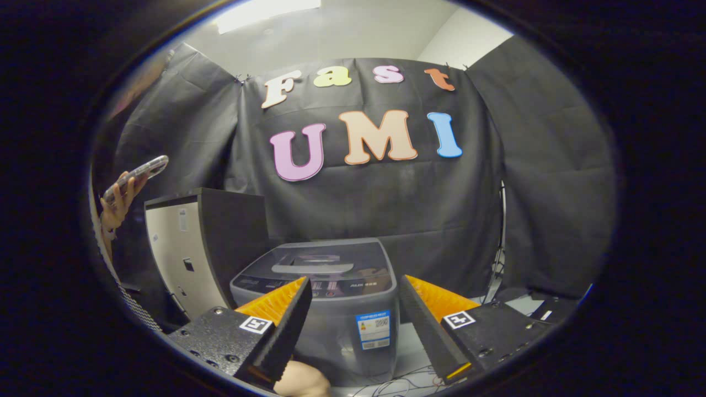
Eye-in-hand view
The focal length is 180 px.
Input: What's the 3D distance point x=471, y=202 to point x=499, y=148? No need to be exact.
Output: ~32 cm
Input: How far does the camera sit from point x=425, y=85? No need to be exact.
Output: ~59 cm
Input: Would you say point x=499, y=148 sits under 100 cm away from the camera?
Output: yes
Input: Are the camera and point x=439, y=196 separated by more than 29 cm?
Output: yes
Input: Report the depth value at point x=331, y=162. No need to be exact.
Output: ~62 cm
